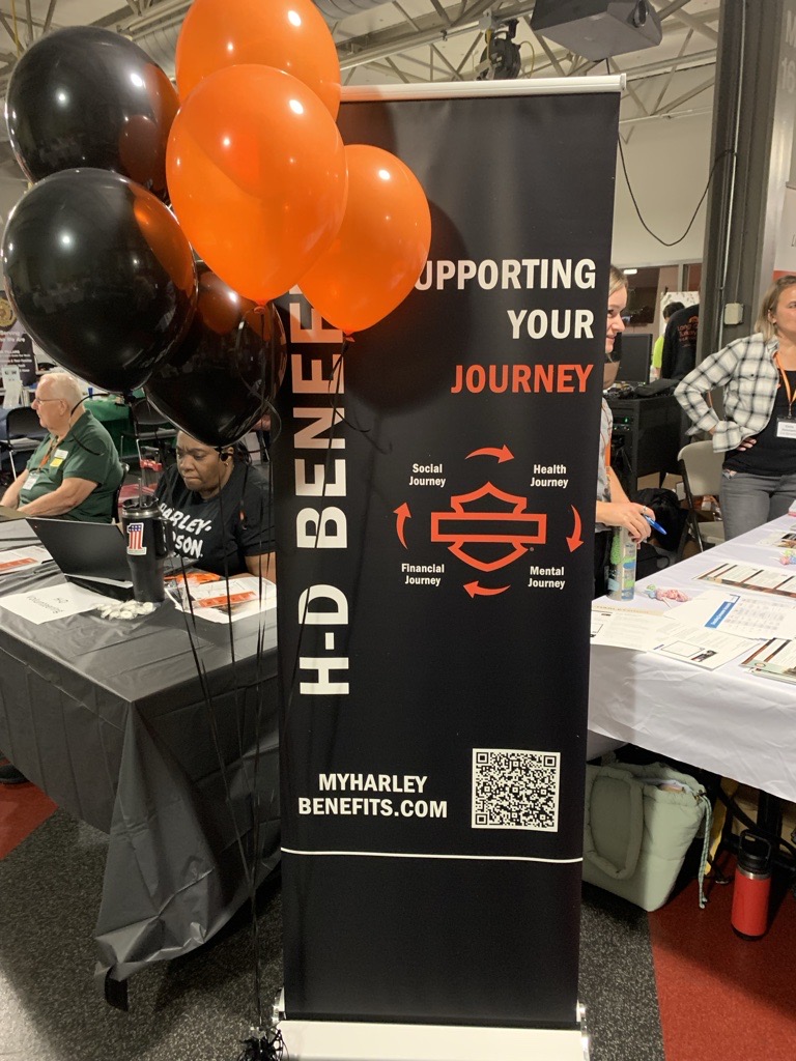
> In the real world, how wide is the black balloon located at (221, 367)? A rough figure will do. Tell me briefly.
25 cm wide.
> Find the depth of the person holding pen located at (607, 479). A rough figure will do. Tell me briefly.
Roughly 268 cm.
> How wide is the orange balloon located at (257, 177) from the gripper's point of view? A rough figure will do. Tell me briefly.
The orange balloon located at (257, 177): about 25 cm.
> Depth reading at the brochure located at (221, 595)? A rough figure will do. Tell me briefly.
The depth is 235 cm.
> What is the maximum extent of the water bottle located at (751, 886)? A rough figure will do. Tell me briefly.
Estimated 24 cm.
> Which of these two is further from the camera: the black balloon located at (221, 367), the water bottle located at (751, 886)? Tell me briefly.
The water bottle, by depth.
